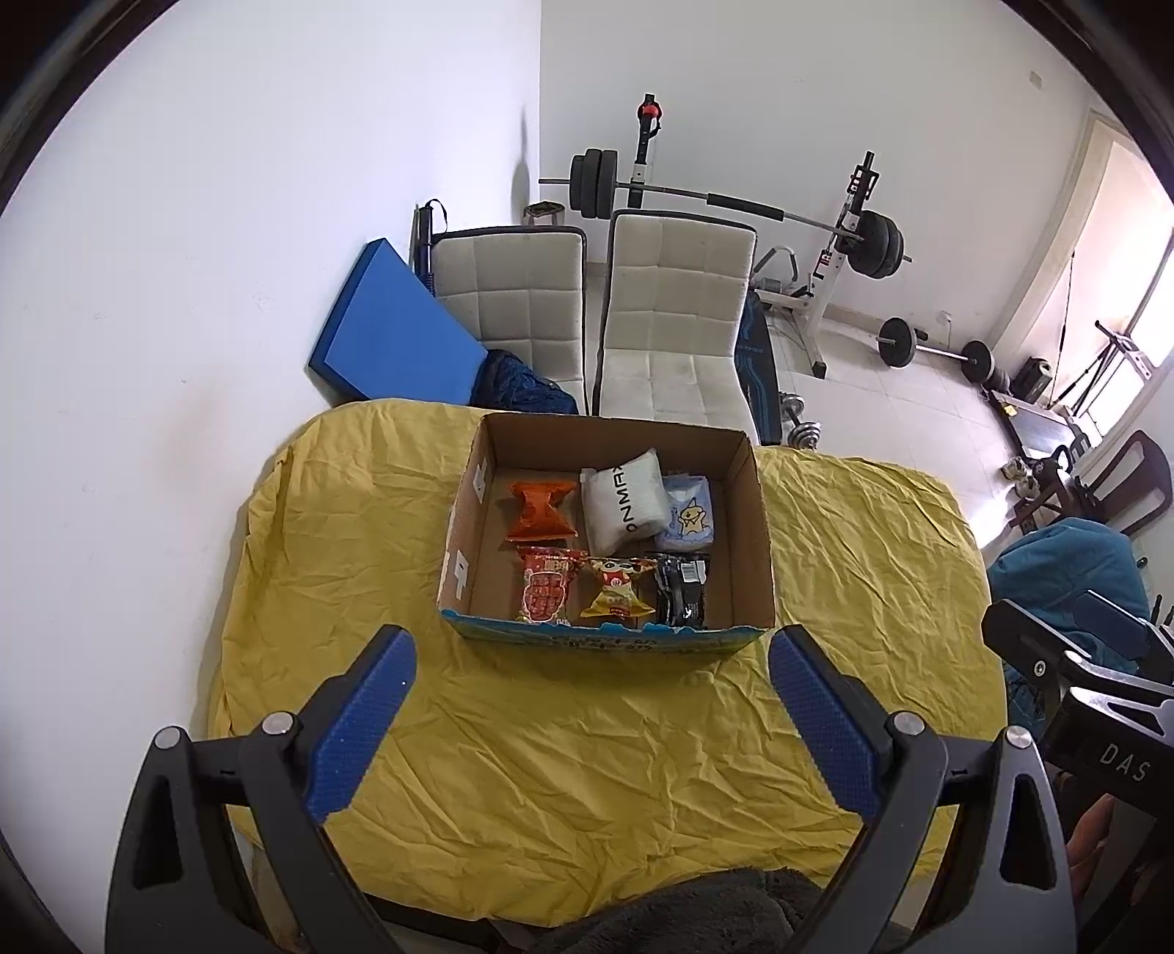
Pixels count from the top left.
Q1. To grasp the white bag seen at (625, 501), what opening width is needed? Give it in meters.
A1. 0.097 metres

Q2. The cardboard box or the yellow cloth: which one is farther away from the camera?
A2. the cardboard box

